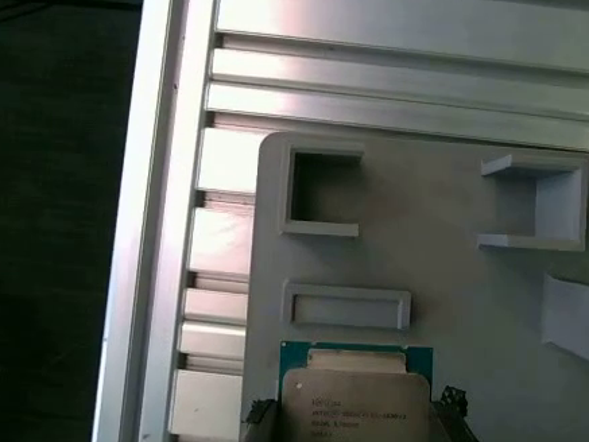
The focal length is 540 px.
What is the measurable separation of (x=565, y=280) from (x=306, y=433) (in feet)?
0.499

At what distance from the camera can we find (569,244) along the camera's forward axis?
0.212 meters

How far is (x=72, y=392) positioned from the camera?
111.6 cm

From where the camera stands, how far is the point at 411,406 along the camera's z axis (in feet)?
0.503

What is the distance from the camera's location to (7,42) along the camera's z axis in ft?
3.737

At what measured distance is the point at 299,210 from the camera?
0.256m

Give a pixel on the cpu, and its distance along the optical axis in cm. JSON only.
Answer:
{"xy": [355, 429], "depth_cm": 15.3}

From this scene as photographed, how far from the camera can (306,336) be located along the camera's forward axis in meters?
0.254

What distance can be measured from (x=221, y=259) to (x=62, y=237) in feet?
3.170

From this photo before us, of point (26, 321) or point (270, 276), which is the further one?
point (26, 321)

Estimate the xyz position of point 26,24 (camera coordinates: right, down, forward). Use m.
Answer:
(-0.567, -0.415, 1.136)

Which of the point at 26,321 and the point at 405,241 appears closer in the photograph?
the point at 405,241

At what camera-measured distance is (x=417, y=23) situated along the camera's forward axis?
261 millimetres

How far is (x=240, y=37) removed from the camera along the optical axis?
26.6 cm

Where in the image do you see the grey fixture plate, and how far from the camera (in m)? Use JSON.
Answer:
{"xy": [498, 318], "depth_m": 0.252}

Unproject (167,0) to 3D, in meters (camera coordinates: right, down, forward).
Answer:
(-0.062, -0.109, 0.263)

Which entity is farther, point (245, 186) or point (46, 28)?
point (46, 28)

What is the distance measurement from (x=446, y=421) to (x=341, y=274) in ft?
0.397

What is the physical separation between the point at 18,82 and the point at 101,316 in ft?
1.708
